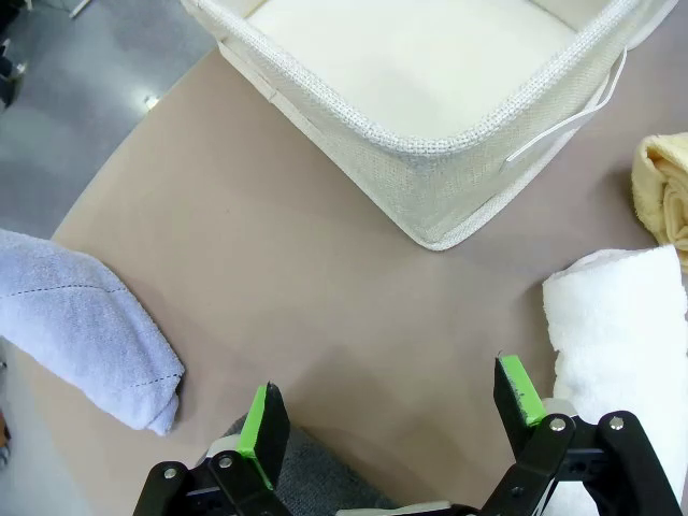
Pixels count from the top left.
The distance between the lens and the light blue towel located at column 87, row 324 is 23 cm.
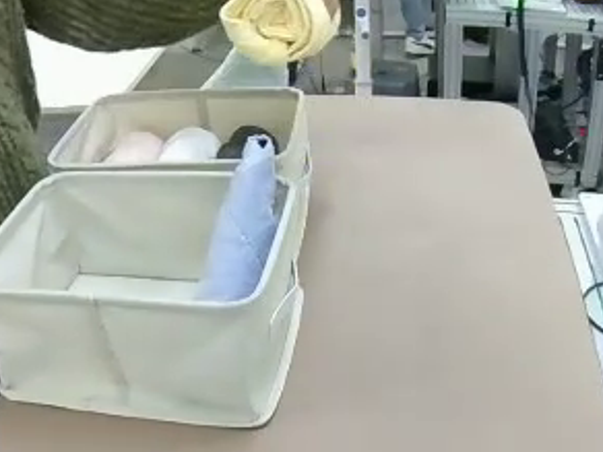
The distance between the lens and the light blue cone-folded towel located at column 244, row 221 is 68 cm.
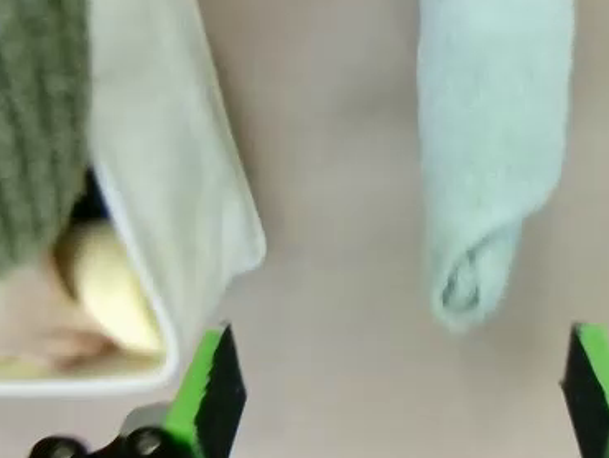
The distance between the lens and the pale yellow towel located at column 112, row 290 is 32 cm.
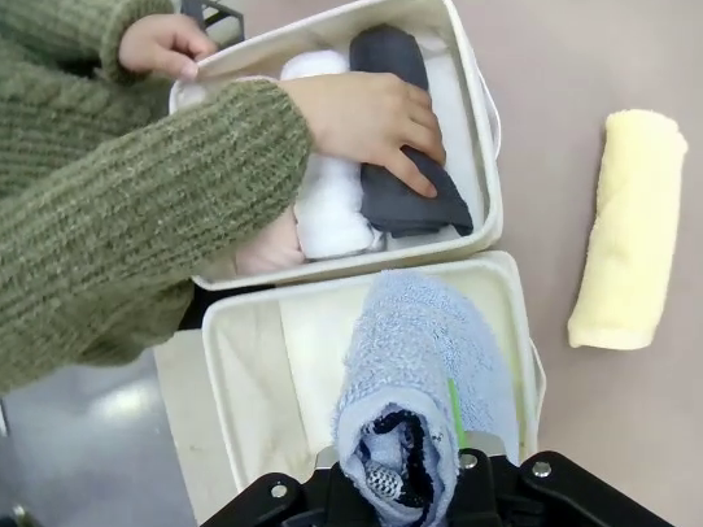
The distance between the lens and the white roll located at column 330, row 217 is 43 cm.
